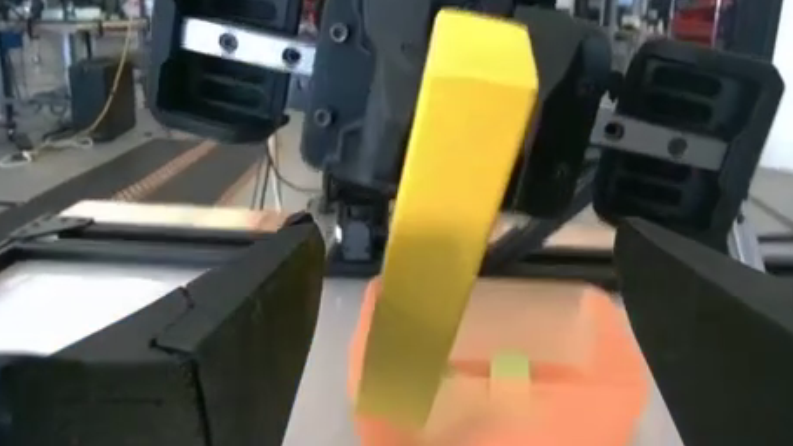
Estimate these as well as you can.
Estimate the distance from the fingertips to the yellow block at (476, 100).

0.033 m

